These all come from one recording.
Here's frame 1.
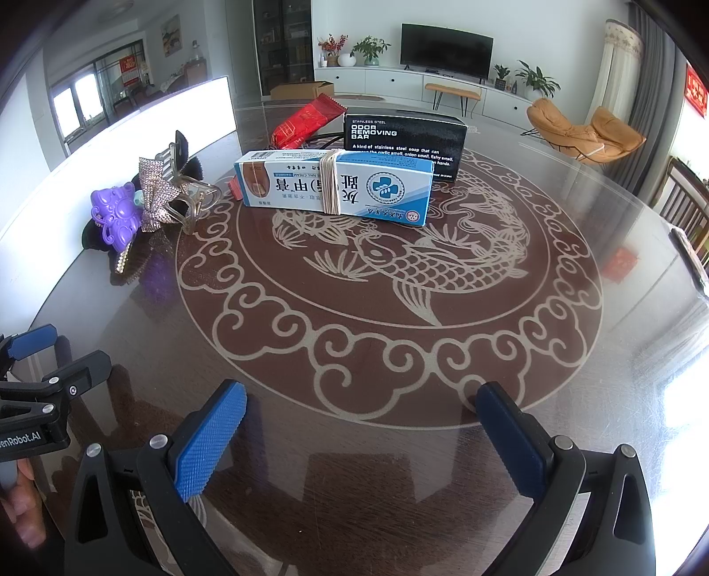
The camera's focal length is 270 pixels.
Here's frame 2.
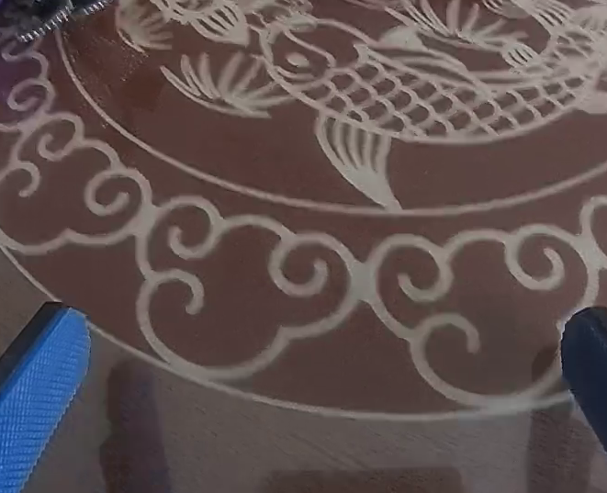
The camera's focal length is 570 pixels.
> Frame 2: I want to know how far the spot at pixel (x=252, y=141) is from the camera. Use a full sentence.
The distance from the camera to the spot at pixel (x=252, y=141) comes out to 0.162 metres.
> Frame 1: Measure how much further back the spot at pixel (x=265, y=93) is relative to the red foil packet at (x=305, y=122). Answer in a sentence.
How much farther the spot at pixel (x=265, y=93) is than the red foil packet at (x=305, y=122) from the camera: 2.446 metres.
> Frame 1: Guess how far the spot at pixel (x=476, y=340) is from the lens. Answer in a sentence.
The range from the camera to the spot at pixel (x=476, y=340) is 0.136 metres.
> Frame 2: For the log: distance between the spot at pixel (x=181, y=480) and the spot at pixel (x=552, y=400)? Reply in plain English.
Straight-line distance, the spot at pixel (x=181, y=480) to the spot at pixel (x=552, y=400): 0.086 metres.
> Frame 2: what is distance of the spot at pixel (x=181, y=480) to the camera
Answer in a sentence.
Seen from the camera, the spot at pixel (x=181, y=480) lies at a depth of 0.121 metres.
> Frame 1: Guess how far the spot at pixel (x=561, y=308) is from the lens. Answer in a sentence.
Looking through the camera, the spot at pixel (x=561, y=308) is about 0.149 metres away.
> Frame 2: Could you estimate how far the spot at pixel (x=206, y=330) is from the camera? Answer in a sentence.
The range from the camera to the spot at pixel (x=206, y=330) is 0.137 metres.
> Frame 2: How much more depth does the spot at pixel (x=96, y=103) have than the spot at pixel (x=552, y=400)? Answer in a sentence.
How much farther the spot at pixel (x=96, y=103) is than the spot at pixel (x=552, y=400) from the camera: 0.055 metres.
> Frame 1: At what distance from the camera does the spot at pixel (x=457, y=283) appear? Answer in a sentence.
Relative to the camera, the spot at pixel (x=457, y=283) sits at a depth of 0.160 metres.
